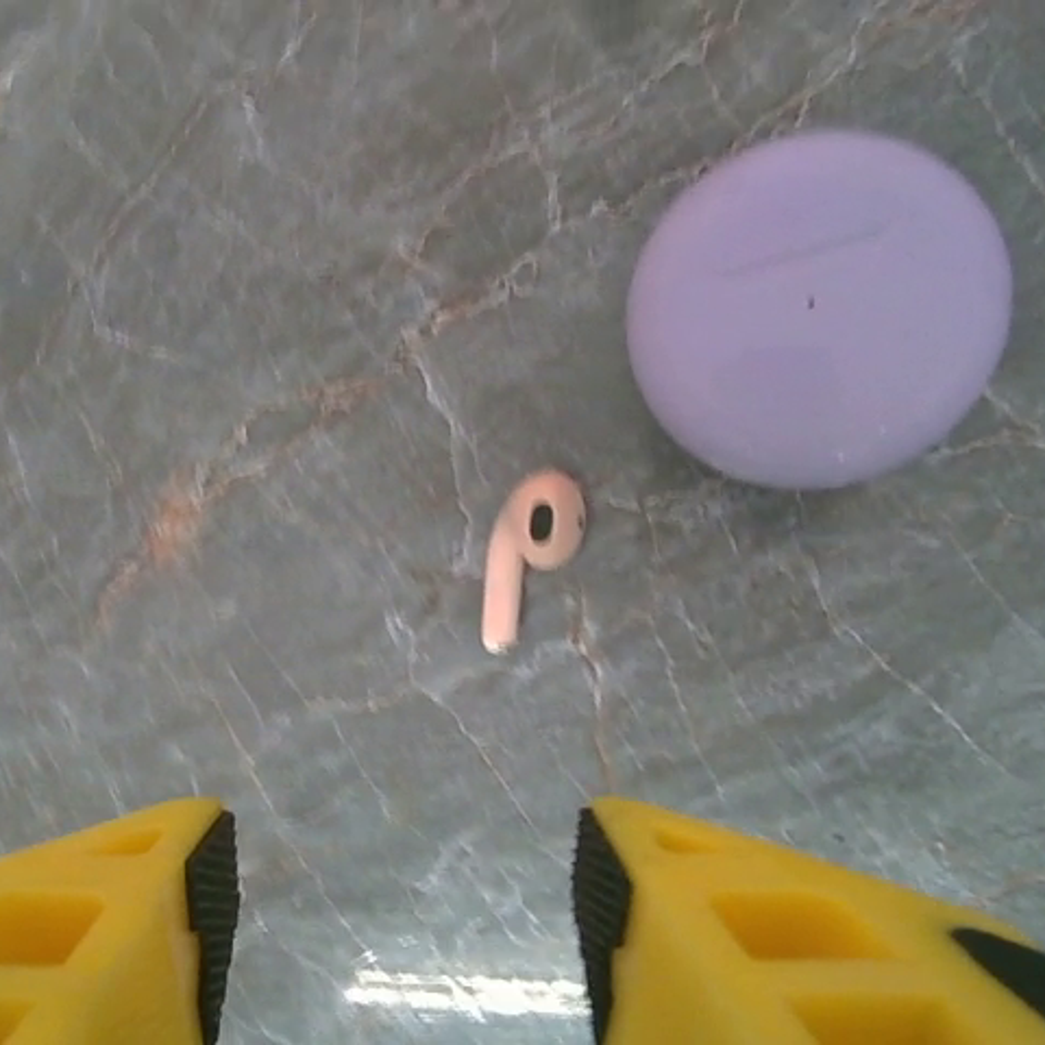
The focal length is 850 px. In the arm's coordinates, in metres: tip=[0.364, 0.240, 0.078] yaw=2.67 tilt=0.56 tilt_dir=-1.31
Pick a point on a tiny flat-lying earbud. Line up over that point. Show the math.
Tiny flat-lying earbud: at (534, 545)
Spot straight below the gripper: (538, 699)
Gap right in the image ~ 0.002 m
Gap up in the image ~ 0.028 m
Image right, in the arm's axes = (cos(yaw), sin(yaw)) = (cos(2.67), sin(2.67)) = (-0.891, 0.454)
Image up, in the arm's axes = (-sin(yaw), cos(yaw)) = (-0.454, -0.891)
Move = gap right * image right + gap up * image up = 0.002 * (-0.891, 0.454) + 0.028 * (-0.454, -0.891) = (-0.014, -0.024) m
New position = tip + move = (0.364, 0.240) + (-0.014, -0.024) = (0.350, 0.216) m
Distance to move = sqrt((-0.014)**2 + (-0.024)**2) = 0.028 m
Already lined up (within 0.02 m)? 0.028 >= 0.02, so no
